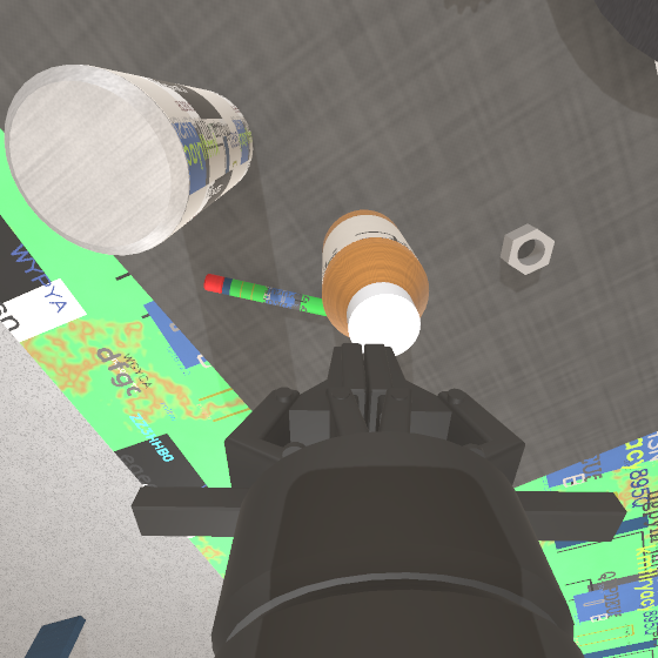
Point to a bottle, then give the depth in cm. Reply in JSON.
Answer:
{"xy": [373, 281], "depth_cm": 17.9}

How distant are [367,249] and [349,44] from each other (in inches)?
4.64

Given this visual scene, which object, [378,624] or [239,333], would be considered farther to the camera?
[239,333]

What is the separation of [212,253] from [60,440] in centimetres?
164.0

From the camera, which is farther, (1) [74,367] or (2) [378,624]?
(1) [74,367]

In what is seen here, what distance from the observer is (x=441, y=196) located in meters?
0.254

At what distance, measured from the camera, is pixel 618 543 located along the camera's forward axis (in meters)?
0.408

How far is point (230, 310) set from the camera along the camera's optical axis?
0.945 feet

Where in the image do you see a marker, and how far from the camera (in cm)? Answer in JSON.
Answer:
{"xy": [263, 294], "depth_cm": 27.1}

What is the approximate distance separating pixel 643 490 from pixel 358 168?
38.2 cm

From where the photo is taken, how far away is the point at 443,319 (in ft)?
0.959

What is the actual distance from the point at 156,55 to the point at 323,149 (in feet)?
0.326

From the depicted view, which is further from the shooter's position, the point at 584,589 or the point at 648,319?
the point at 584,589

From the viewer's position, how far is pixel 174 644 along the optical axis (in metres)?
2.196

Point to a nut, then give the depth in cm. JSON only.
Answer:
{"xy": [535, 256], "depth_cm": 26.5}

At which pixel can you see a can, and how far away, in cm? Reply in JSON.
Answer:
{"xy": [121, 154], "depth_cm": 11.8}

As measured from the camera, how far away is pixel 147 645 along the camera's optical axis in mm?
2199

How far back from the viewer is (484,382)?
0.318m

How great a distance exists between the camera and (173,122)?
12.0cm

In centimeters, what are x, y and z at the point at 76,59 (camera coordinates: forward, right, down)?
(22.0, -13.4, -14.3)

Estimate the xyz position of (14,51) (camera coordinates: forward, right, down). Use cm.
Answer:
(21.8, -16.5, -14.6)
